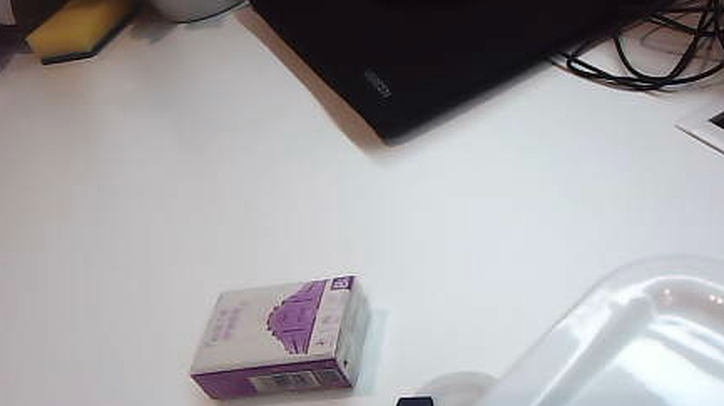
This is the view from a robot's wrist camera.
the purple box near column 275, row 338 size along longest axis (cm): 7.8
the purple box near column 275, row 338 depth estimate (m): 0.352
